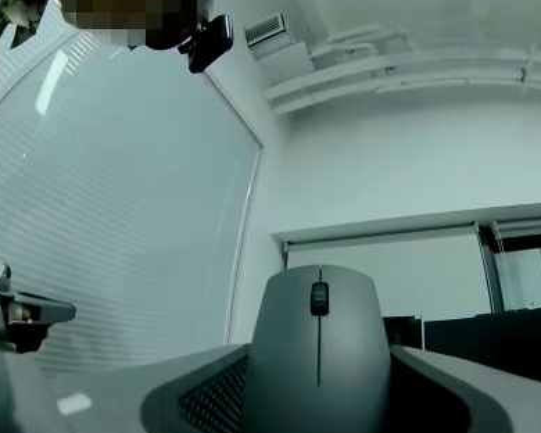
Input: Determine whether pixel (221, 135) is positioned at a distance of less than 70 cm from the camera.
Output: Nope
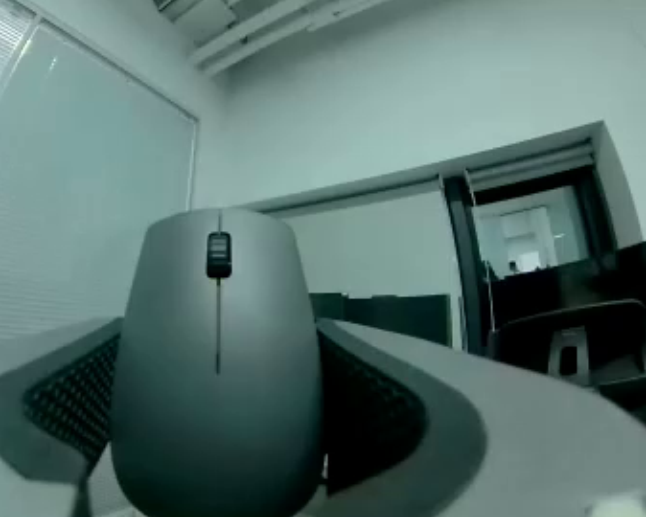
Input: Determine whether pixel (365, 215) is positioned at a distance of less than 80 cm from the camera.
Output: Nope
